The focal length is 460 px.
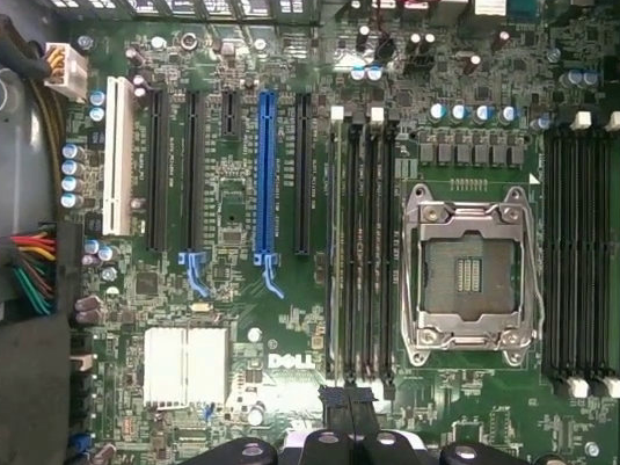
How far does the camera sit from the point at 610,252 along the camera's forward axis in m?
0.259

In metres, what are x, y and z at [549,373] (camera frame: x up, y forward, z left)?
(-0.081, 0.255, -0.137)

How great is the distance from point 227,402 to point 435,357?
0.122 metres

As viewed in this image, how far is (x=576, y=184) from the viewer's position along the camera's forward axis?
26.1 centimetres

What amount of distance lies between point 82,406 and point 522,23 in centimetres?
33.6

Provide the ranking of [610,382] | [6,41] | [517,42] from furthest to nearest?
[517,42] → [610,382] → [6,41]

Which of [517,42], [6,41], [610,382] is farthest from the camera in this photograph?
[517,42]

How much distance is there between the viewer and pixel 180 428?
0.859ft

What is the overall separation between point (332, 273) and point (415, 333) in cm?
5.9

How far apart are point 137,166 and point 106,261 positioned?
57mm

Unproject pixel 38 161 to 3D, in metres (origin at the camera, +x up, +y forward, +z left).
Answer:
(0.039, 0.252, 0.148)

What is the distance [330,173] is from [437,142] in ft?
0.213

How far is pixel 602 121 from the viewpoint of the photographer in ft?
0.809

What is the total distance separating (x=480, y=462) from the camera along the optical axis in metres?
0.089

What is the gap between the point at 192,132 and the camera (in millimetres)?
259

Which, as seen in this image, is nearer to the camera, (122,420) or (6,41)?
(6,41)

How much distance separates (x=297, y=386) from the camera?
0.261 meters

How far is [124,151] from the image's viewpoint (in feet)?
0.835

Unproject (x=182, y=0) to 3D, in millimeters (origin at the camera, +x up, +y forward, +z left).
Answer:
(125, 246, 69)

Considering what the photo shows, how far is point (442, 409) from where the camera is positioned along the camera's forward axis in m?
0.260

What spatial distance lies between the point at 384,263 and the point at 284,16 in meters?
0.152

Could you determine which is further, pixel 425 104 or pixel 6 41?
pixel 425 104
